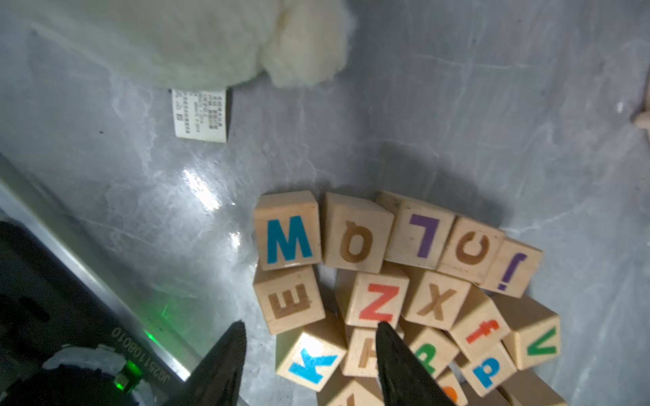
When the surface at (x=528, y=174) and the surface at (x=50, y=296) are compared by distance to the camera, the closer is the surface at (x=50, y=296).
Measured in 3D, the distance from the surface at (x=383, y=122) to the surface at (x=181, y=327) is 164 mm.
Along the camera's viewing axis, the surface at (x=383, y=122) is 126 mm out.
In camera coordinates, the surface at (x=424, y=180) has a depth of 136 mm.
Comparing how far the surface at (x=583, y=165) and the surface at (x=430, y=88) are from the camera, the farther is the surface at (x=583, y=165).
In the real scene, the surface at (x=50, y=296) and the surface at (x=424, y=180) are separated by 209 mm, point to point.
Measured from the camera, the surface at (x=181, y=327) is 139 mm away.
